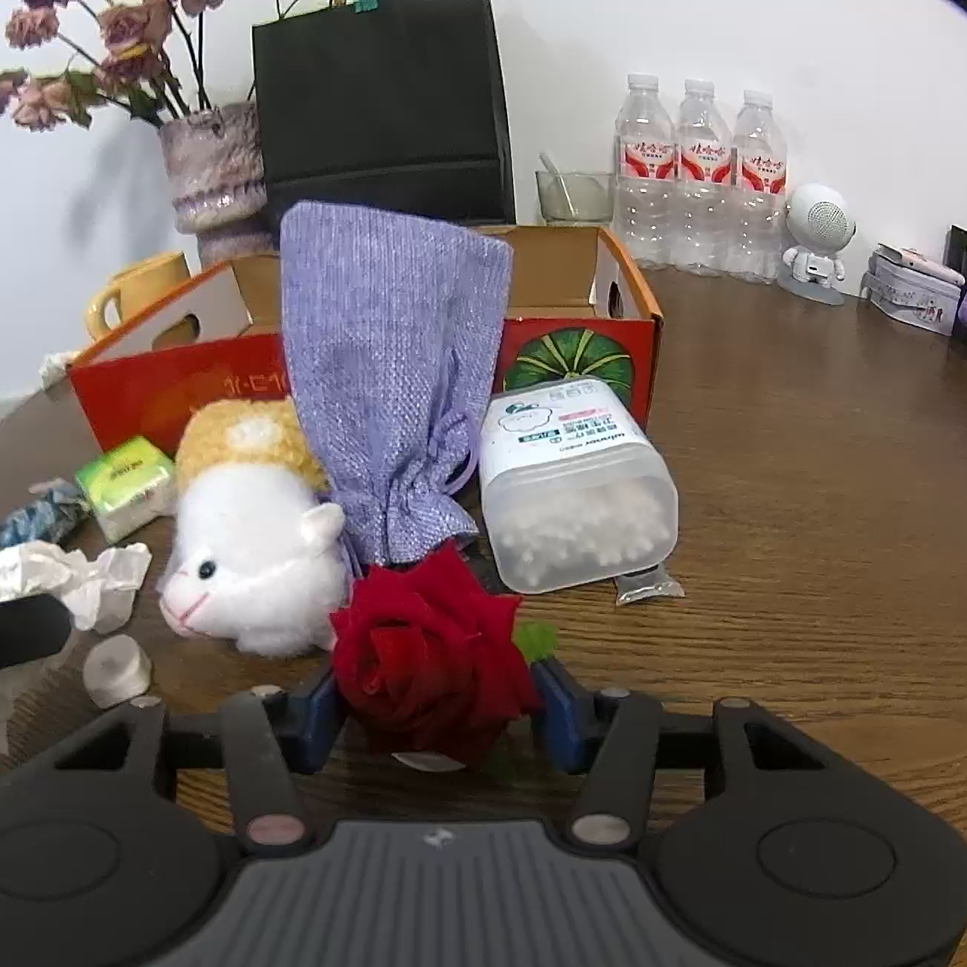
[request] With depth measured from the camera, does `depth(the yellow mug) > depth(the red rose at (429,666))` hold?
[reply] yes
[request] Using only one horizontal arrow key, which one, left or right, walks a crosshair from the purple vase onto the red rose at (429,666)?
[reply] right
[request] In the camera image, which way should you move to go from the red rose at (429,666) toward the purple vase, left or right?
[reply] left
[request] If someone wrongly assumed the yellow mug and the red rose at (429,666) were equally far from the camera, would they overestimate or underestimate how big the red rose at (429,666) is compared with the yellow mug?
[reply] overestimate
[request] To get the yellow mug out of the picture by the longest sideways route, do I slide it left or right?
[reply] right
